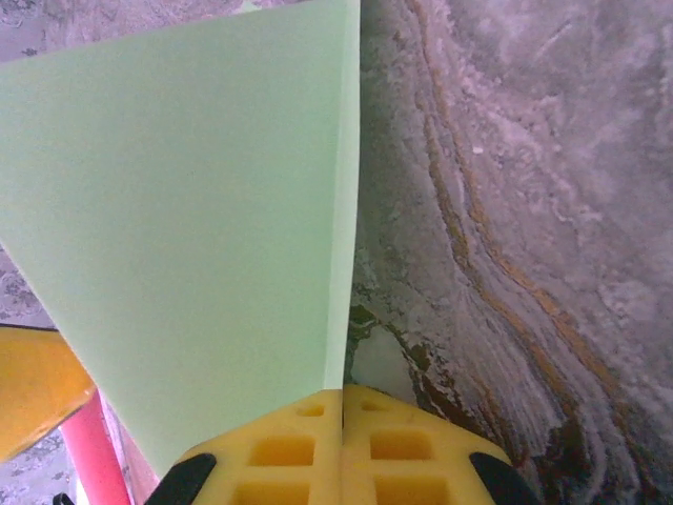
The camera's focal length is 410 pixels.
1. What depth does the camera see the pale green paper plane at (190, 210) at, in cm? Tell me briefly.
Maybe 12.1 cm.
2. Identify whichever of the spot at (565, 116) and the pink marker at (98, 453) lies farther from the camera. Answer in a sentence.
That would be the pink marker at (98, 453).
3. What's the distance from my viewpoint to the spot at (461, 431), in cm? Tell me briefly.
Roughly 6.9 cm.
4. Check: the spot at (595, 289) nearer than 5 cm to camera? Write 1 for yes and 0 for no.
0
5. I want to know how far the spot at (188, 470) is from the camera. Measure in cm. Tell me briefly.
Close to 5.9 cm.
